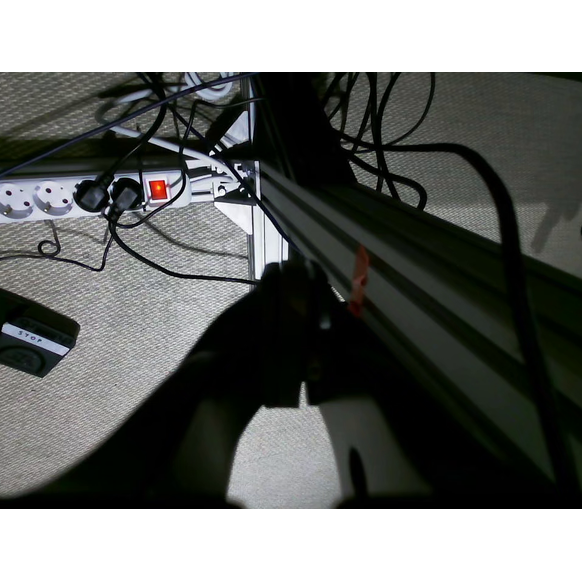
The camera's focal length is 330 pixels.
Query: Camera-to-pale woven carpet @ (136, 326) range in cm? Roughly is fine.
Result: About 66 cm.
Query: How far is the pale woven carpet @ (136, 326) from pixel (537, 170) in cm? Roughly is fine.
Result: About 94 cm.
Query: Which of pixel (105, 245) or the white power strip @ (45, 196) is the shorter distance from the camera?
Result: The white power strip @ (45, 196).
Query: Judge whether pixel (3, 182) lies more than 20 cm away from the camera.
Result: Yep.
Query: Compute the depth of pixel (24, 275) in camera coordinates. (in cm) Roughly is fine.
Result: About 55 cm.
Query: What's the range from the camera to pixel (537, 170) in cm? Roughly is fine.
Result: About 75 cm.
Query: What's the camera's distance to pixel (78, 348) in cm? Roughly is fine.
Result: About 65 cm.
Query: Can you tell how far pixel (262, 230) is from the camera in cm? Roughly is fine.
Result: About 57 cm.
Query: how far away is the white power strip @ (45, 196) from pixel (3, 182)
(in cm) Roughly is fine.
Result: About 5 cm.
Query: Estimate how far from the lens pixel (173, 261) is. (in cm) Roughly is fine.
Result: About 61 cm.
